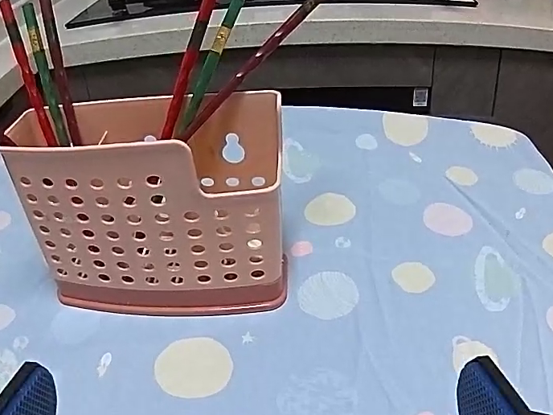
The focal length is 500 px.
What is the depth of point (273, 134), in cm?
32.8
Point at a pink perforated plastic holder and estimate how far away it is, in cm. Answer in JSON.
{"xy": [141, 223], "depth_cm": 31.6}
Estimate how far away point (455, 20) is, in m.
0.700
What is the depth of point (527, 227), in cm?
41.2
